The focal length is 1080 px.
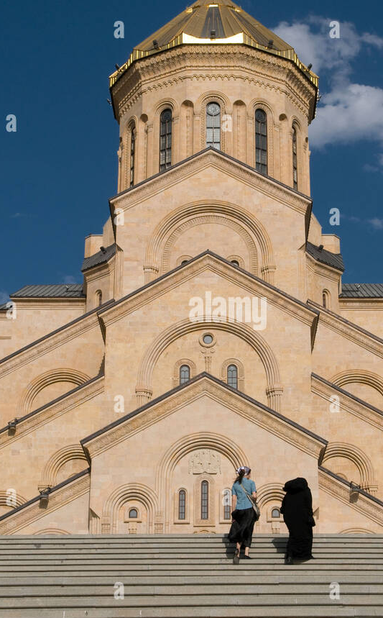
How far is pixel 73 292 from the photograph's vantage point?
38040 millimetres

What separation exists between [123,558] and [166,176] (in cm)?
1734

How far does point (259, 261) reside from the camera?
30.1 m

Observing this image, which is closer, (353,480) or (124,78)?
(353,480)

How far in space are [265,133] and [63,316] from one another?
29.8 ft

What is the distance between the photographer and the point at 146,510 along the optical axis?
22.8 metres

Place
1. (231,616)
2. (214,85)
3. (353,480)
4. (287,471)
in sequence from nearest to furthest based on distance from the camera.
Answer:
(231,616) < (287,471) < (353,480) < (214,85)

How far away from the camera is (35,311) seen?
36930 millimetres

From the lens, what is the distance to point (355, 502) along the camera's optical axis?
76.6 ft

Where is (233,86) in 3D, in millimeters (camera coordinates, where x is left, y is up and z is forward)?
(-1372, 7282, 35826)

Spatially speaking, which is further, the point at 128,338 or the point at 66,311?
the point at 66,311

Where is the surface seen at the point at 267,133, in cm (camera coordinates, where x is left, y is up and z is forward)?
(-252, 579, 3596)

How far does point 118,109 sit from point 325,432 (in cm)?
1610

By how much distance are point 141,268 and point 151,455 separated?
791cm

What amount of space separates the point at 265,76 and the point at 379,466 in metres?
15.2

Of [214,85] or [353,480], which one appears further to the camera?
[214,85]

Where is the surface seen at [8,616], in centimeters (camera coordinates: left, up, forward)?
(217, -364, 1281)

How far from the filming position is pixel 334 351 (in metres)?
31.8

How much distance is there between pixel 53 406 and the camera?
26.4 metres

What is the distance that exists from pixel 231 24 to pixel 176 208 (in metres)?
10.3

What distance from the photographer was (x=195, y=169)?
101ft

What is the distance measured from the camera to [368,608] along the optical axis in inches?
502

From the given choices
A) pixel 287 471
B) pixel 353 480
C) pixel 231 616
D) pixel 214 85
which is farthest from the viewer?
pixel 214 85
